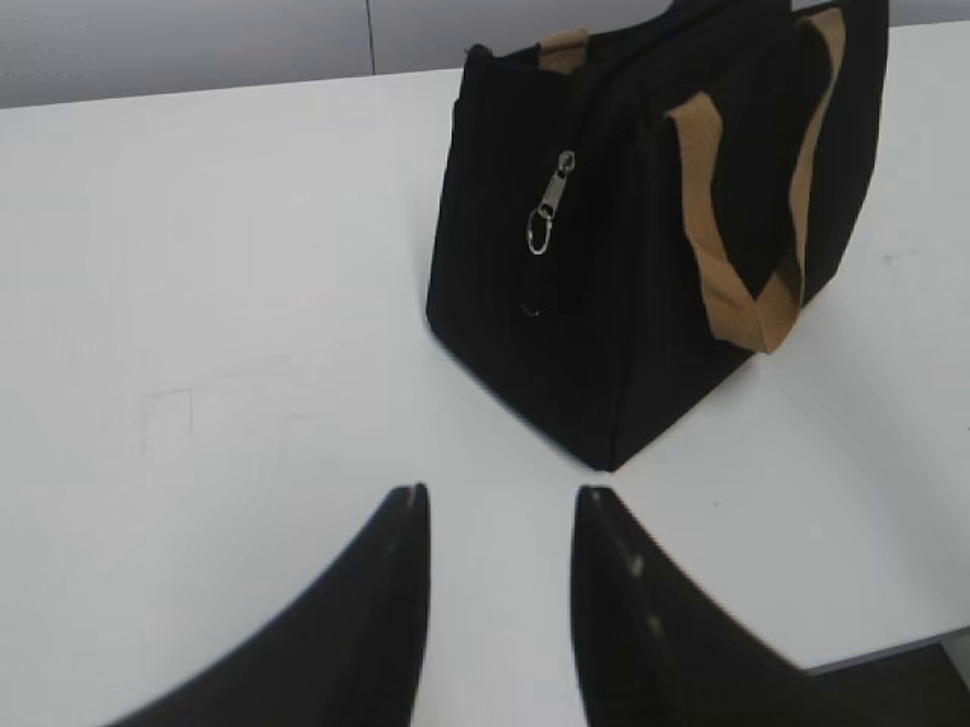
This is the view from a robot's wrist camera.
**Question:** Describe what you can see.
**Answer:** Beyond my two dark gripper fingers, a black fabric bag with tan straps and a silver zipper pull with a ring stands on a white tabletop.

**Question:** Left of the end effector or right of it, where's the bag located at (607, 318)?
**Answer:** right

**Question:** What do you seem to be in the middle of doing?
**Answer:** I seem to be approaching a bag on a table with my gripper open, though it isn't clear what I'll do with it.

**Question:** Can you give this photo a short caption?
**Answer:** A black bag with tan straps sits on a white table in front of a gripper.

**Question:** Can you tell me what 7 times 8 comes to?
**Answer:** 7 times 8 is 56.

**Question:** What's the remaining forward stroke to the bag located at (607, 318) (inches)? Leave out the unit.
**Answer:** 8.1

